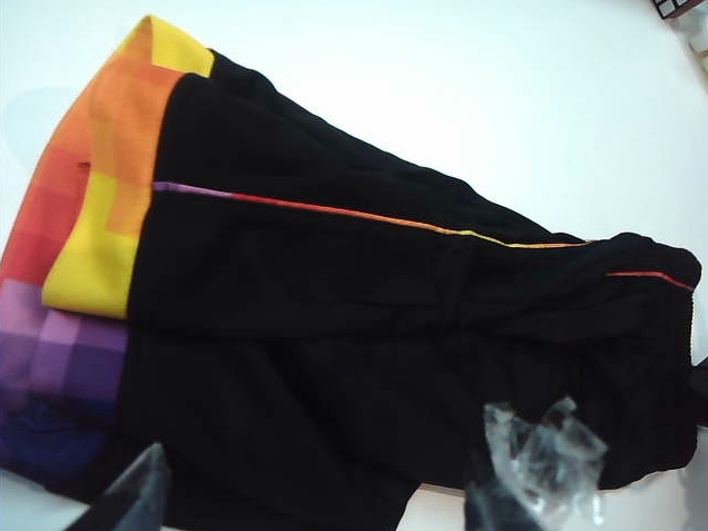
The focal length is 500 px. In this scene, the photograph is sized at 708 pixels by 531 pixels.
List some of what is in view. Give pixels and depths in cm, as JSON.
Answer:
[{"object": "hem", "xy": [80, 256], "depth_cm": 20.4}]

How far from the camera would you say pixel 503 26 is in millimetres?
434

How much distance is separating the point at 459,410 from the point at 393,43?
24.9 centimetres

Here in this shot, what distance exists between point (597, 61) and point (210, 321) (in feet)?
1.570

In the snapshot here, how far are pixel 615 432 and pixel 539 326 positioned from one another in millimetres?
99

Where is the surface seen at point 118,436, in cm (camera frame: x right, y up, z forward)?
(-9.3, -6.8, 20.3)

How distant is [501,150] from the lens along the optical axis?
1.266 ft

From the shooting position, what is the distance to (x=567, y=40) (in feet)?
1.596

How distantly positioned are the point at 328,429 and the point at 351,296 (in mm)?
65

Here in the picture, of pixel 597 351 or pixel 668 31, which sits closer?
pixel 597 351

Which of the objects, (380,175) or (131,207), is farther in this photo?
(380,175)

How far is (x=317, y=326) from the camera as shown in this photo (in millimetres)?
244

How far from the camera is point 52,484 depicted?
189mm

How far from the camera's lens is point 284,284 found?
243 millimetres

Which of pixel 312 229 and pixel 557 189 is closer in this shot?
pixel 312 229

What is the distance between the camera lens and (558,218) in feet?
1.318

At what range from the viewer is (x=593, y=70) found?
0.500 m

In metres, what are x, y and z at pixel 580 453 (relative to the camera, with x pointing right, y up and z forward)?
(0.143, -0.119, 0.318)
